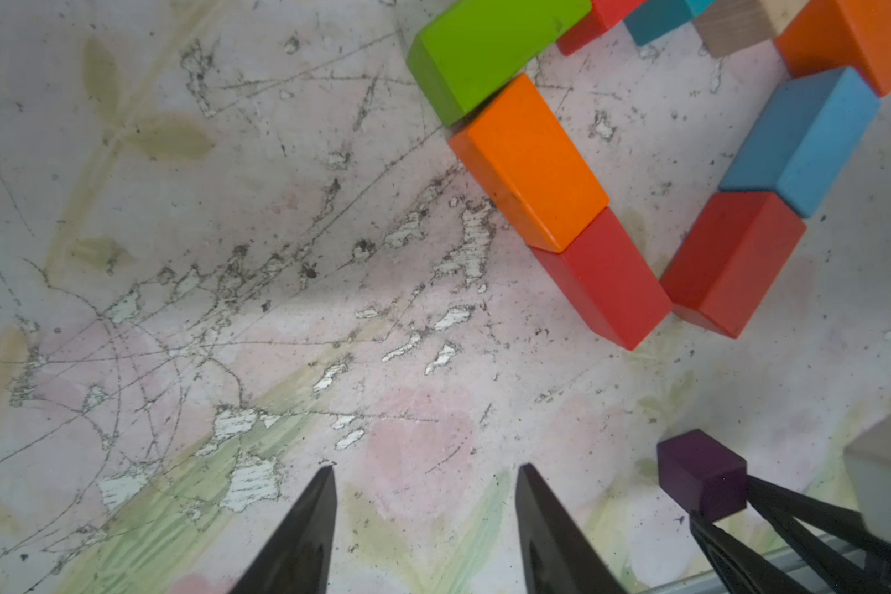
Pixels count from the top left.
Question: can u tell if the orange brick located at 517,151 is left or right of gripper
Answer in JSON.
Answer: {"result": "right"}

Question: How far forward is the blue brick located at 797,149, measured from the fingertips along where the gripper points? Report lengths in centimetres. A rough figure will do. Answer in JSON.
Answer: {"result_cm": 11}

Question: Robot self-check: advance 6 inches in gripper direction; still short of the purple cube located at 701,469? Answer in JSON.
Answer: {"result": false}

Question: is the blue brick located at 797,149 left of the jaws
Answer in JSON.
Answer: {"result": false}

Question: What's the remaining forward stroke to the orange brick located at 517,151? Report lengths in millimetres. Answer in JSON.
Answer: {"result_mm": 83}

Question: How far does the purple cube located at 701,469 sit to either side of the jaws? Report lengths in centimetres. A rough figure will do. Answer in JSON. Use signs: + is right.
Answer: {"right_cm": 14}

